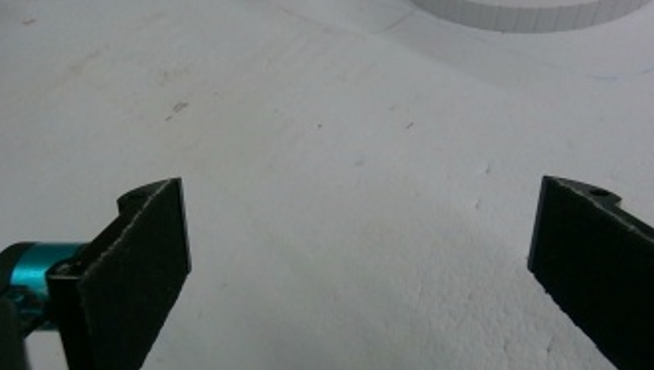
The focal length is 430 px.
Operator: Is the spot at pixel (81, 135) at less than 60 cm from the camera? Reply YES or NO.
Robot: YES
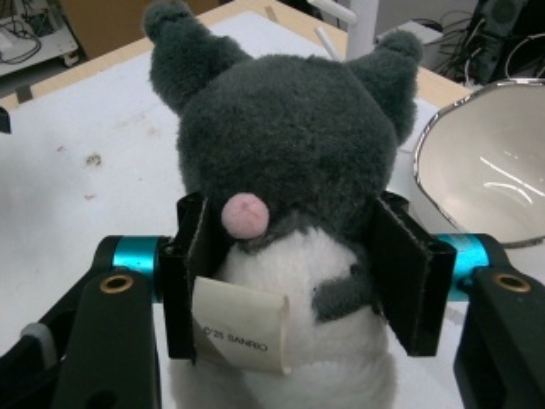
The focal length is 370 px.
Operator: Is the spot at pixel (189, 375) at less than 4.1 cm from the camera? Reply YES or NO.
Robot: NO
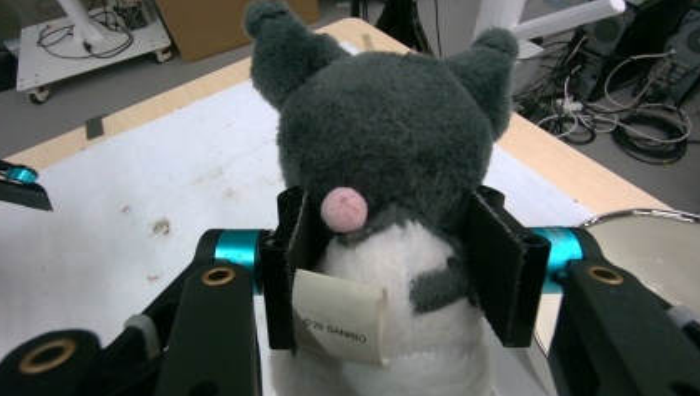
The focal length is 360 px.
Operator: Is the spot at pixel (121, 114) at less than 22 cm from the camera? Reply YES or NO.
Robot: NO
